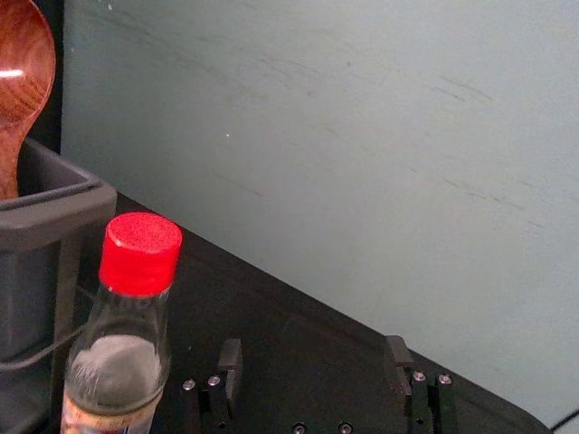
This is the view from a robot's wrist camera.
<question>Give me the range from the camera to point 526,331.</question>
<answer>approximately 658 millimeters</answer>
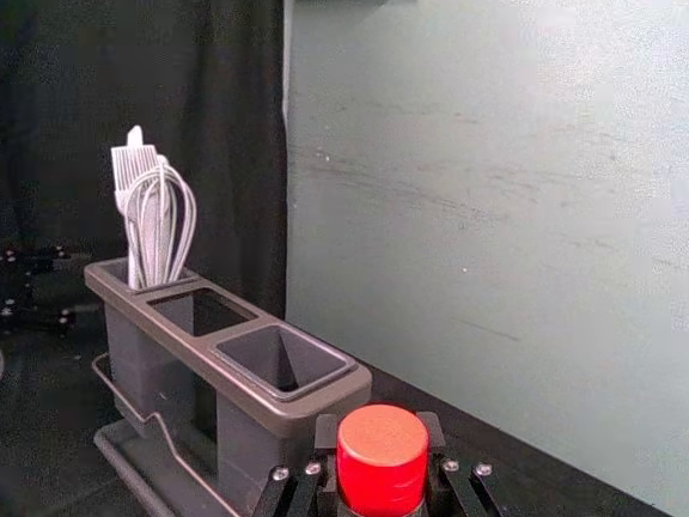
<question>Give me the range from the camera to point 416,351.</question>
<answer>approximately 877 millimeters</answer>
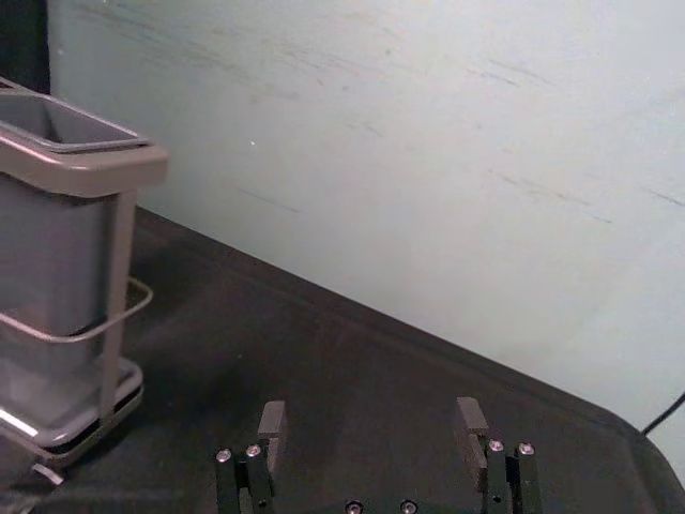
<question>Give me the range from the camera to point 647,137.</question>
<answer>approximately 583 millimeters</answer>
